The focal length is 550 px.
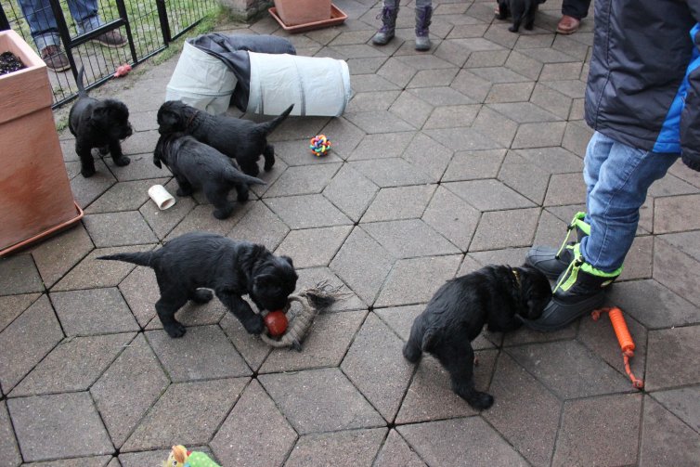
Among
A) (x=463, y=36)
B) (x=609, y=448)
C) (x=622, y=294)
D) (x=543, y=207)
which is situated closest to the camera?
(x=609, y=448)

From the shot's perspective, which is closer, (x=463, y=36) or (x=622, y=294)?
(x=622, y=294)

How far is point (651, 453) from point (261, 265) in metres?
2.01

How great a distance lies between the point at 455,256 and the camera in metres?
3.45

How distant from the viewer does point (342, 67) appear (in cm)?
460

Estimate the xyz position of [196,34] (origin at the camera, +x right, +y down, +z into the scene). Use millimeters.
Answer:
(-1659, -2146, 5988)

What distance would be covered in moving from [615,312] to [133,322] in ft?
8.79

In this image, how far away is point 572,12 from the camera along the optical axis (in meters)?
5.88

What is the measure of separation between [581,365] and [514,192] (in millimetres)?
1429

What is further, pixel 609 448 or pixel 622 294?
pixel 622 294

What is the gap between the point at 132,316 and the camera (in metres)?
3.16

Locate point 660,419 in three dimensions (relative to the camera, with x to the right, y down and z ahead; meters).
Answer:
(1.48, 0.88, 2.64)

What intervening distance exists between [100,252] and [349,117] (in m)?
2.27

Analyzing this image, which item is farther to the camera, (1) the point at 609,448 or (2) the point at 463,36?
(2) the point at 463,36

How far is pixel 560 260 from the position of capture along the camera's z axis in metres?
3.25

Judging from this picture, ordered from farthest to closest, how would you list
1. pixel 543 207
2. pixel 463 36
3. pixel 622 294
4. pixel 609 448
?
pixel 463 36, pixel 543 207, pixel 622 294, pixel 609 448

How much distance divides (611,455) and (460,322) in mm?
909

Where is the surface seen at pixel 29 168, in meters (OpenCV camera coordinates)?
(-1.94, -0.39, 3.36)

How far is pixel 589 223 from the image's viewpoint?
303 cm

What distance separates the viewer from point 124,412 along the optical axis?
2.72m

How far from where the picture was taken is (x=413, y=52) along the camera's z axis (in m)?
5.64

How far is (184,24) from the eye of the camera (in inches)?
245

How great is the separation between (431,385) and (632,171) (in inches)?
54.3
